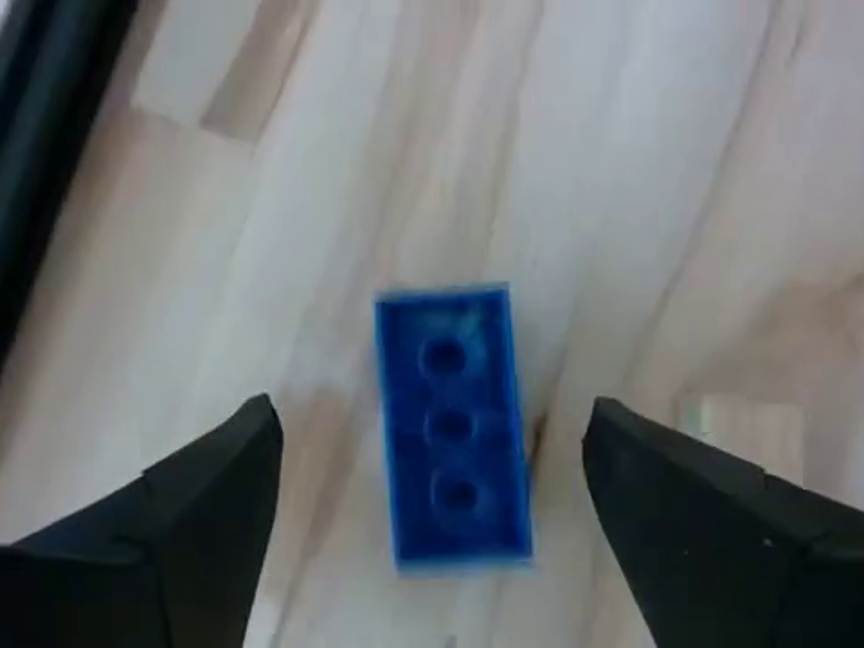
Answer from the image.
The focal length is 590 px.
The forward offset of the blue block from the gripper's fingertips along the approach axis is 2.4 centimetres.
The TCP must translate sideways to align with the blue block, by 0.6 centimetres to the right.
